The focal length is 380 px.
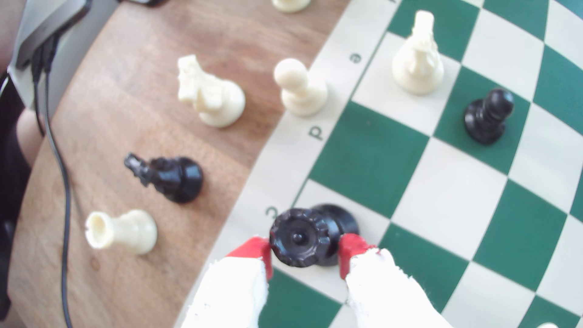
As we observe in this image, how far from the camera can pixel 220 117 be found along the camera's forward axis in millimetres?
151

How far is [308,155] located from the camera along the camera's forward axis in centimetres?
14.8

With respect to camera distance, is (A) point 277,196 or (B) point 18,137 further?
(B) point 18,137

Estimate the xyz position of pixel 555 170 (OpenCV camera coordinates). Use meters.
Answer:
(0.106, -0.001, 0.125)

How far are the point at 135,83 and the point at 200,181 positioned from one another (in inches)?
2.82

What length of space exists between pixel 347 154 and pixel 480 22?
0.09 meters

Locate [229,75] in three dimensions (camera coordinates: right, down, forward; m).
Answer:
(-0.035, -0.044, 0.163)

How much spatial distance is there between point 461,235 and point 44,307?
0.25 metres

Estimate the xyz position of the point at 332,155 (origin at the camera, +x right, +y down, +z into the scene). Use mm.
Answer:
(10, -7, 146)

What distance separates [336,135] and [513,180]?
75 millimetres

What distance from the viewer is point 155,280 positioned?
0.506 feet

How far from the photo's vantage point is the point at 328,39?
0.508ft

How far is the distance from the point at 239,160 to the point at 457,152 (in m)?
0.09

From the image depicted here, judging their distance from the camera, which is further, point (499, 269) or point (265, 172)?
point (265, 172)

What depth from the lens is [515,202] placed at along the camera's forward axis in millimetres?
127

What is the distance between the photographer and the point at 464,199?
0.13 metres

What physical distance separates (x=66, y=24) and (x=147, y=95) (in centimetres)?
13.5

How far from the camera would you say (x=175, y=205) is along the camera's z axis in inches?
6.20

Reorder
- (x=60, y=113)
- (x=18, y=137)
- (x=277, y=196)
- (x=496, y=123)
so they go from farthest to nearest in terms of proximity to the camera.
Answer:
(x=18, y=137) > (x=60, y=113) > (x=277, y=196) > (x=496, y=123)

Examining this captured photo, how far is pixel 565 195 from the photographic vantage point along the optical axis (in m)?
0.12

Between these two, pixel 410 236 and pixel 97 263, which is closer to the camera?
pixel 410 236

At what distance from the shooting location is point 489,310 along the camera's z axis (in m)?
0.12

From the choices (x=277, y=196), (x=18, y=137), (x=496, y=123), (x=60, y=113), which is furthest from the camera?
(x=18, y=137)
